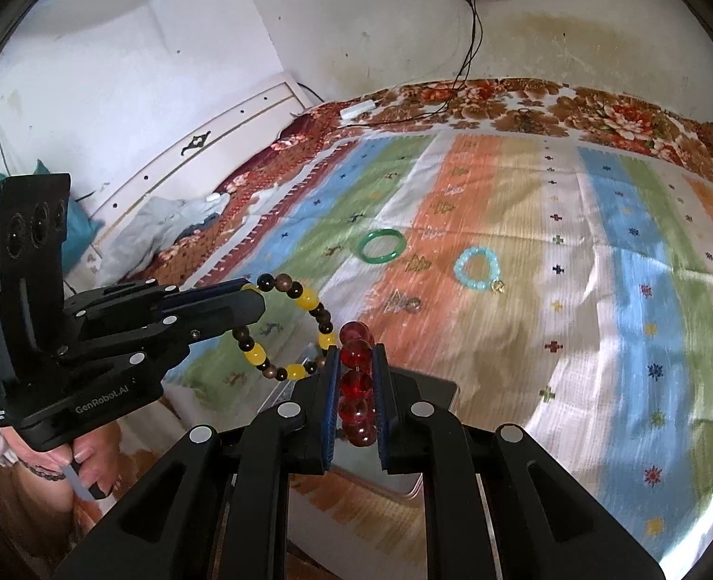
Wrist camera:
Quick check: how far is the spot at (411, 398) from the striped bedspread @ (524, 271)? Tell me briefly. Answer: Looks like 0.302 m.
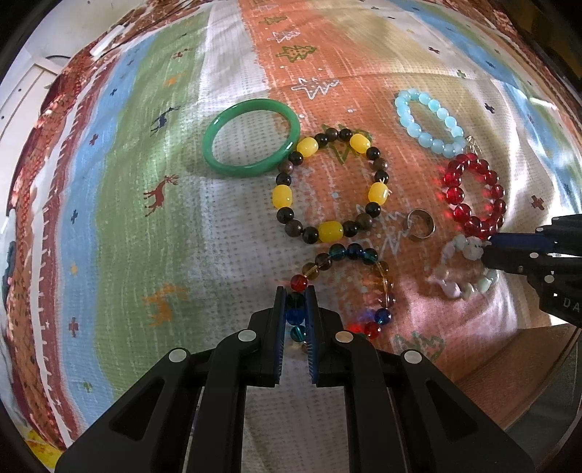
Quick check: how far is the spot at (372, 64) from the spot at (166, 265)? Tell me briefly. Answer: Looks like 0.254 m.
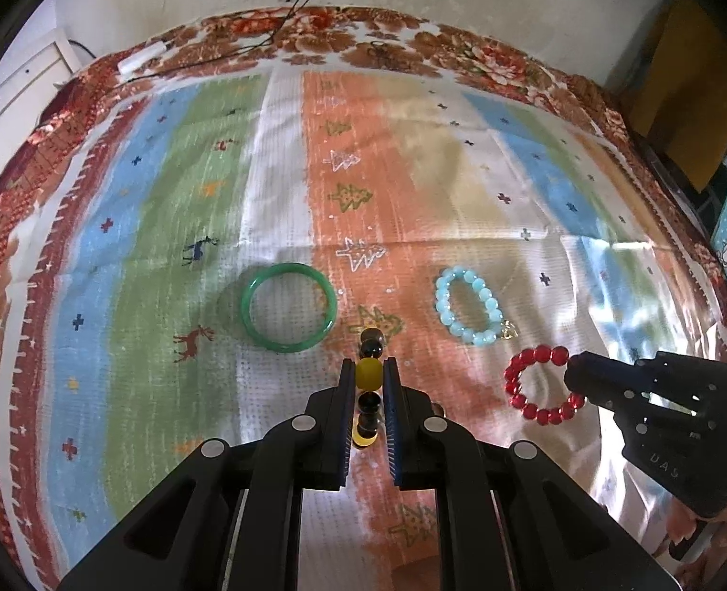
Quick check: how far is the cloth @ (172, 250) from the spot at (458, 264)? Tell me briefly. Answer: Looks like 0.262 m.
